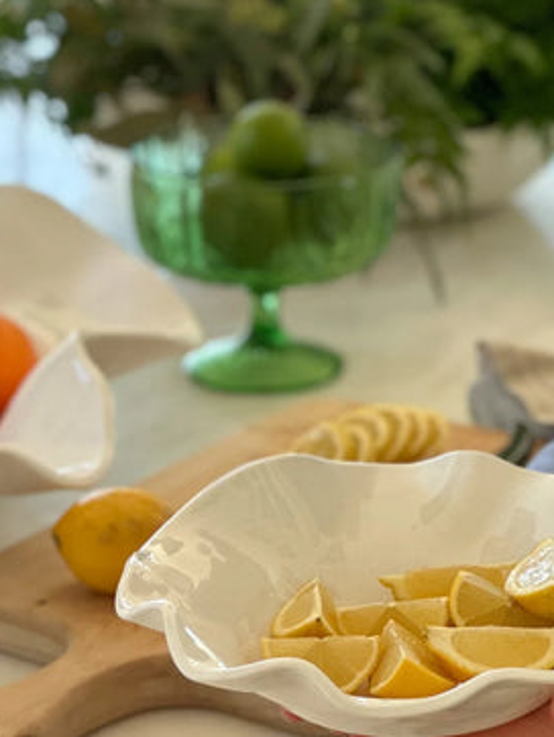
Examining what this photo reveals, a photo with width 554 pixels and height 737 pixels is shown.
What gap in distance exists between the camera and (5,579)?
1080 millimetres

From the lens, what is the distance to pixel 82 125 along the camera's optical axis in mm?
1644

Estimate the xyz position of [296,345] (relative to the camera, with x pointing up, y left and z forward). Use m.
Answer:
(0.02, -0.01, 1.47)

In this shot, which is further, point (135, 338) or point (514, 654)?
point (135, 338)

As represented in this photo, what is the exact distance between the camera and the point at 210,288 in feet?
5.35

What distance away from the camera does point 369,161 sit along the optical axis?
1.44m

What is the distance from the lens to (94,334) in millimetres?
1240

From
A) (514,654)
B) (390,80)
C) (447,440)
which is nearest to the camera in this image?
(514,654)

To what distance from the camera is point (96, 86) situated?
1.64m

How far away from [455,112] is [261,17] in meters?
0.18

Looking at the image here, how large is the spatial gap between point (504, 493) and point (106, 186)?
0.94 meters

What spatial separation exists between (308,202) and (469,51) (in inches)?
10.6

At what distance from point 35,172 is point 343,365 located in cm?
64

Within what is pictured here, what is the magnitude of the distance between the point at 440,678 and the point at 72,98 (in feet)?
3.07

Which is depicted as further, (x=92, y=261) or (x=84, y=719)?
(x=92, y=261)

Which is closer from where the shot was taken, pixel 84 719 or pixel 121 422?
pixel 84 719

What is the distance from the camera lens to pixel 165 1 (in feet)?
5.32

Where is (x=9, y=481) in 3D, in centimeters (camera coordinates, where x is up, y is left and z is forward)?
(-6, 14, 106)

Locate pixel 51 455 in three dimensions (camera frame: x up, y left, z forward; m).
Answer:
(-0.05, 0.12, 1.11)

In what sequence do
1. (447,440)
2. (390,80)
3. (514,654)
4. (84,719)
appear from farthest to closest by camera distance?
(390,80) → (447,440) → (84,719) → (514,654)

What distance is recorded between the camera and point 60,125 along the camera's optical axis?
165cm

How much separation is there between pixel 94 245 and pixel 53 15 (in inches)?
15.2

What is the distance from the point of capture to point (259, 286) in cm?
142
